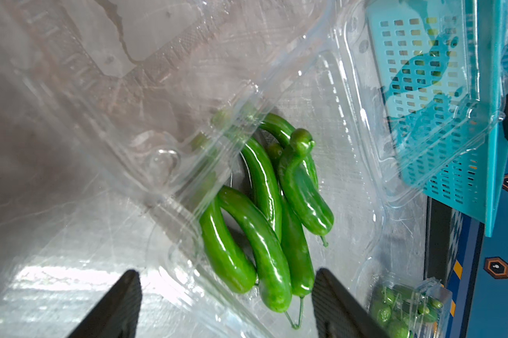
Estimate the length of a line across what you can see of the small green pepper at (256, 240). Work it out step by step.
True size ≈ 7.6 cm
Opposite edges: (233, 189), (287, 309)
Size in the image = √((287 - 233)² + (309 - 189)²) = 132 px
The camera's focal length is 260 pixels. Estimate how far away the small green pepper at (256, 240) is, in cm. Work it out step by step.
Distance from the camera = focal length · true size / size in the image = 260 · 7.6 / 132 = 15.0 cm
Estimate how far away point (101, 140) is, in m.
0.121
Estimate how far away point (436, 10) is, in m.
0.226
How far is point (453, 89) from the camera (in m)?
0.250
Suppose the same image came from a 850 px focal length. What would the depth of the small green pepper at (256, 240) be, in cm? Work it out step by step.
Distance from the camera = focal length · true size / size in the image = 850 · 7.6 / 132 = 48.9 cm
